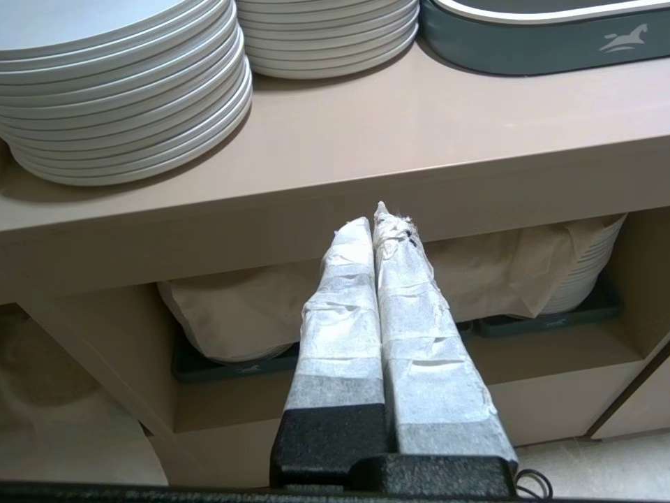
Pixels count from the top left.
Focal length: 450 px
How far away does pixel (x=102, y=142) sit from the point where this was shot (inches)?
Roughly 13.9 in.

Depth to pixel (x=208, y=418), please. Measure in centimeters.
Roughly 74.3 cm from the viewpoint.

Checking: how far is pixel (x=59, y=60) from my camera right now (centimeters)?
The camera is 30.4 cm from pixel (x=59, y=60).

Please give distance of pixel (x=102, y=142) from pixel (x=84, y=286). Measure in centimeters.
Estimated: 16.4 cm.

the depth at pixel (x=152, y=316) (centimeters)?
Roughly 71.6 cm from the viewpoint.

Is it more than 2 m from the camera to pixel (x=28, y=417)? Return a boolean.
False

